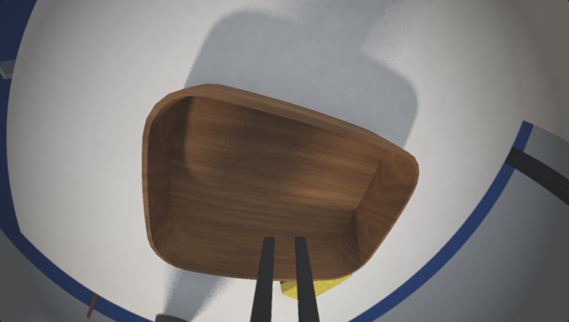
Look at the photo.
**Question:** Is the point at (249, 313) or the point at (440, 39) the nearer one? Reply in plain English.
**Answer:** The nearer one is the point at (440, 39).

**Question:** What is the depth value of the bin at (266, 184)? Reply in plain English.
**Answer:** 19.6 centimeters, roughly.

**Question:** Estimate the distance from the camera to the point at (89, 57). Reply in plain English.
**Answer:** 11.1 centimeters from the camera.

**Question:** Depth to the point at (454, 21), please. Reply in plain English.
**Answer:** 15.4 centimeters.

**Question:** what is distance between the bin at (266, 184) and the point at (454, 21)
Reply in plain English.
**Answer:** My estimate is 32.1 centimeters.

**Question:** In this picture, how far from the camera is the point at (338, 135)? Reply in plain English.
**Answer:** Around 18.8 centimeters.

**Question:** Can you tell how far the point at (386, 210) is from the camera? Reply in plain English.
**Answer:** The depth is 18.5 centimeters.

